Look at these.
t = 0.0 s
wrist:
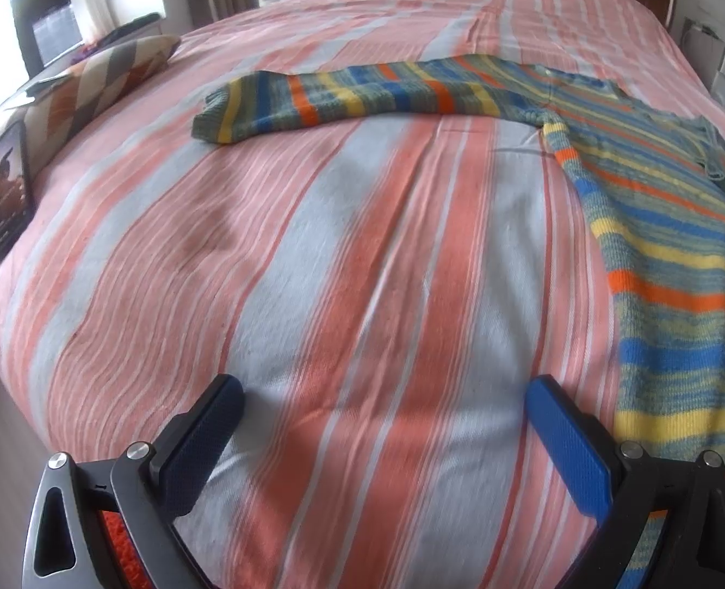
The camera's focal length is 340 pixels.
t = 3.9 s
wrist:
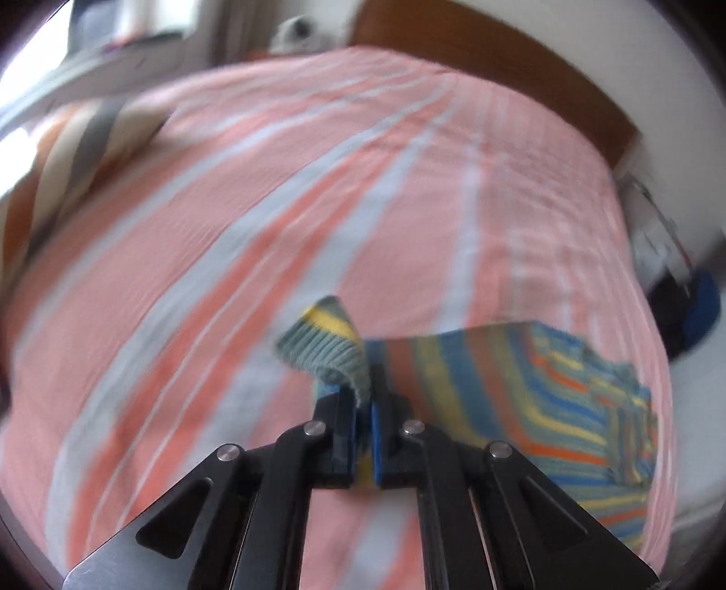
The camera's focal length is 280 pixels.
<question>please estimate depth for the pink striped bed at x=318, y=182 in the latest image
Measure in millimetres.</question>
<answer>~275 mm</answer>
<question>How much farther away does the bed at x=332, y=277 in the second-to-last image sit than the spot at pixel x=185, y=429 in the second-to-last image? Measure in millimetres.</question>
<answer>~46 mm</answer>
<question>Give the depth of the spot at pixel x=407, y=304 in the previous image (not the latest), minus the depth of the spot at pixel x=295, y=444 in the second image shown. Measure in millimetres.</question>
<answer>44 mm</answer>
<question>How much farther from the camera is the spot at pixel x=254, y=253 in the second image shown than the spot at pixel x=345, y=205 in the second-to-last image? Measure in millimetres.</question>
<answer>64 mm</answer>
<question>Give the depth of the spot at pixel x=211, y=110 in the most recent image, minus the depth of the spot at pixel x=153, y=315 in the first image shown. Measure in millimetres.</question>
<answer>205 mm</answer>
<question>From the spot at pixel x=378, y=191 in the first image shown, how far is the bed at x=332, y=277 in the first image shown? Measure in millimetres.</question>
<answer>~50 mm</answer>
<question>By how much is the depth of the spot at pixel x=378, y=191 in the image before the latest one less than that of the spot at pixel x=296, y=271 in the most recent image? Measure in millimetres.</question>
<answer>62 mm</answer>
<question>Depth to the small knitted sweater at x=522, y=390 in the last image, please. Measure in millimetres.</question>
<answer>~205 mm</answer>
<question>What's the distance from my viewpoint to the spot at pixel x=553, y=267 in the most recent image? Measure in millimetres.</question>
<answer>~346 mm</answer>
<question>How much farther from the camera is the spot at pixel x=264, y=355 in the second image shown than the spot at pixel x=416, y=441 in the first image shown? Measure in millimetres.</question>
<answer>77 mm</answer>
